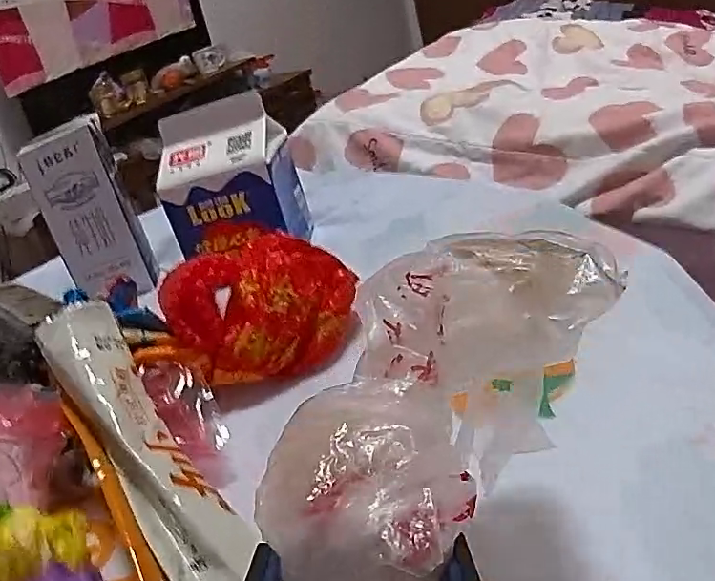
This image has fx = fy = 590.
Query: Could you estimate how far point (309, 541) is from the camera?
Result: around 9.9 cm
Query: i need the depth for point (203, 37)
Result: around 234.8 cm
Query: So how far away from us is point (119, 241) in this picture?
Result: around 37.9 cm
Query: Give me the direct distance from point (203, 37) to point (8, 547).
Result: around 255.1 cm
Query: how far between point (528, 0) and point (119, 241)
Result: around 194.4 cm
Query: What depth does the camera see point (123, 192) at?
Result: around 38.0 cm
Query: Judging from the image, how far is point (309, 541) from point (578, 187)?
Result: around 70.0 cm
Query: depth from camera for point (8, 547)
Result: around 16.4 cm
